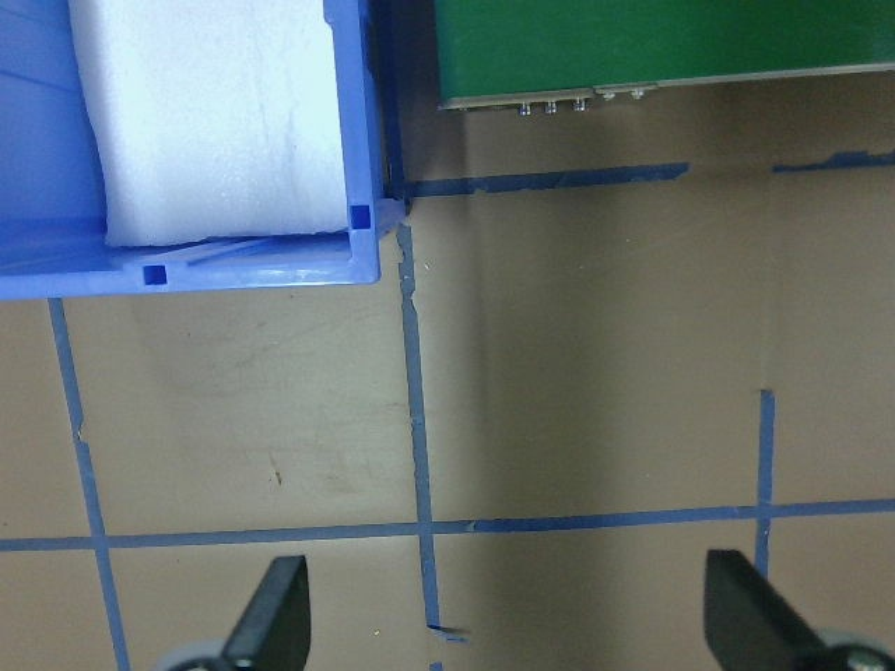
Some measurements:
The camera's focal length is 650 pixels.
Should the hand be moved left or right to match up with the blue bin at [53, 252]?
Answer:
left
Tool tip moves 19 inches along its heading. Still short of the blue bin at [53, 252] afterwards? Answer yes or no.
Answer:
no
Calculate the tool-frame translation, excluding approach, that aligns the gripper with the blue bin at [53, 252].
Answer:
9.2 inches left and 3.2 inches up
